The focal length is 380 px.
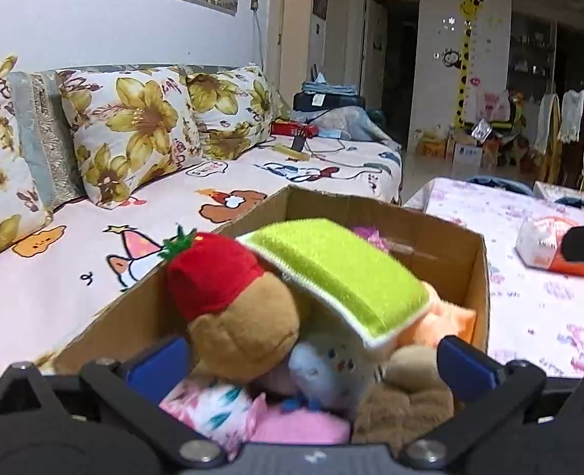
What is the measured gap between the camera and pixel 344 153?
4.752 feet

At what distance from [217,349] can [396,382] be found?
3.47 inches

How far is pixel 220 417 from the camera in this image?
0.18m

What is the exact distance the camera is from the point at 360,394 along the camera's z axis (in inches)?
7.44

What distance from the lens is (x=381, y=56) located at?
373.4 centimetres

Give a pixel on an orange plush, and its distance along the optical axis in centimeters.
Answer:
(445, 319), 21.9 centimeters

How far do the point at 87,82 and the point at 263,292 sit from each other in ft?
2.58

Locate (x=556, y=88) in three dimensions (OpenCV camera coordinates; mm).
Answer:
(2728, -1593, 3111)

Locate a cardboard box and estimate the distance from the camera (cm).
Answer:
[466,247], 28.6 cm

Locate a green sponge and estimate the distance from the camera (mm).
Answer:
(342, 273), 195 mm

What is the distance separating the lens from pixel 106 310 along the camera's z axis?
6.98 inches

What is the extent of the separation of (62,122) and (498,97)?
3485mm

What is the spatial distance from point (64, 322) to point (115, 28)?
38.24 inches

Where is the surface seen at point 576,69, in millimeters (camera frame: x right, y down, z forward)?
(2936, -1797, 2933)

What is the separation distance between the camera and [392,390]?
0.527ft

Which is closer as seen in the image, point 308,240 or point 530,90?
point 308,240

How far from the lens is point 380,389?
164mm

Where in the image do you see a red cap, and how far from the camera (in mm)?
(211,271), 190 mm

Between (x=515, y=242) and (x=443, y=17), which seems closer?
(x=515, y=242)

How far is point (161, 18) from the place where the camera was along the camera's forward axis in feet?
3.74

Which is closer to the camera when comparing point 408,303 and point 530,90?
point 408,303
